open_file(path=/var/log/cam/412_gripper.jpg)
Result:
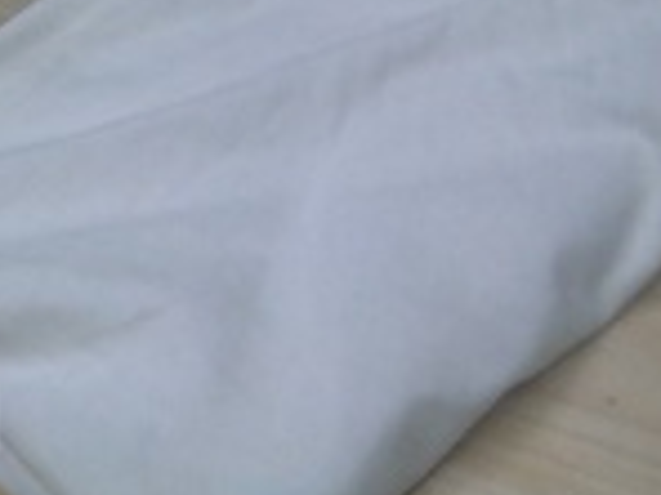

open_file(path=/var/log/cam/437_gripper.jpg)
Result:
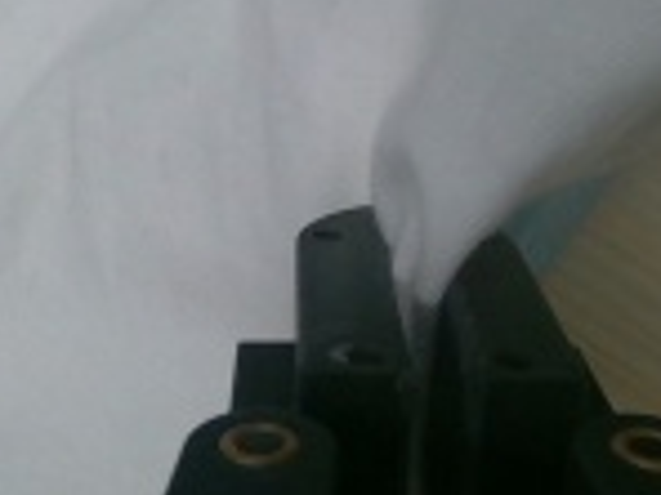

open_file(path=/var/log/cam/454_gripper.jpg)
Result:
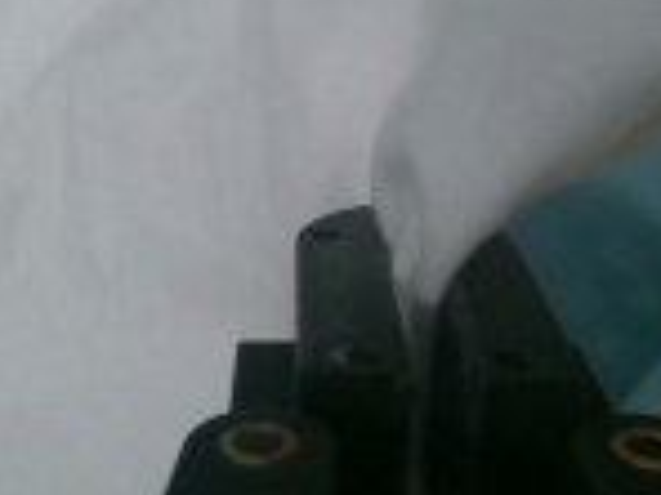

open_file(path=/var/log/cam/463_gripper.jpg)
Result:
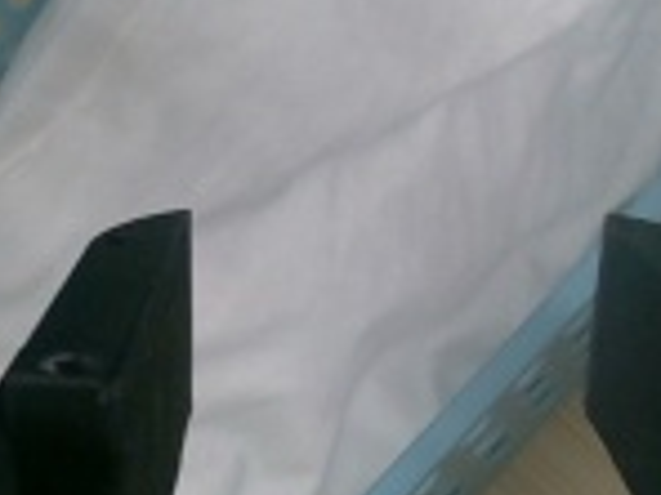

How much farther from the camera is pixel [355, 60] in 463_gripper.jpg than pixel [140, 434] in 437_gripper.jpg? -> 14.7cm
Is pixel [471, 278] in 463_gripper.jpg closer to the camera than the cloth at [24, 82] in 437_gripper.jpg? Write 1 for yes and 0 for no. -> 0
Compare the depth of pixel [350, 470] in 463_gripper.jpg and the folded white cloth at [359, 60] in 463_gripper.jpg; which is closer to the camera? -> Pixel [350, 470] in 463_gripper.jpg
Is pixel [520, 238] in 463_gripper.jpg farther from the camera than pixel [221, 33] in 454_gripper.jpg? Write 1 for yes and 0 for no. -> 1
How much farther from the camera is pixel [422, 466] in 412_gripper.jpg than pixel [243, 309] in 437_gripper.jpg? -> 4.4cm
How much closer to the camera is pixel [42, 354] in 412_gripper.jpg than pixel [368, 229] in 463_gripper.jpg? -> 6.0cm
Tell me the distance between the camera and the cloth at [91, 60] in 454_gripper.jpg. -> 14.1cm
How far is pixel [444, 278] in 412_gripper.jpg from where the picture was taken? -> 18.0cm
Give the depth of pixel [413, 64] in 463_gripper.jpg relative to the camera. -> 26.3cm
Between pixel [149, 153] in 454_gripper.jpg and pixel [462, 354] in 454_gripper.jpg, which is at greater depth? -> Pixel [149, 153] in 454_gripper.jpg
